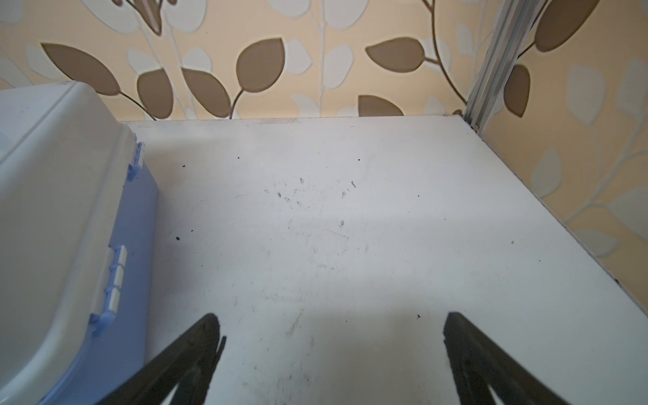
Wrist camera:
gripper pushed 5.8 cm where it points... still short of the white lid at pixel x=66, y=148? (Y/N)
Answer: Y.
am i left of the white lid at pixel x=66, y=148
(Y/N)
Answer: N.
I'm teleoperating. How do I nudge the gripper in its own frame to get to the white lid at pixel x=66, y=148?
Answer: 17.9 cm left, 4.6 cm up, 9.3 cm forward.
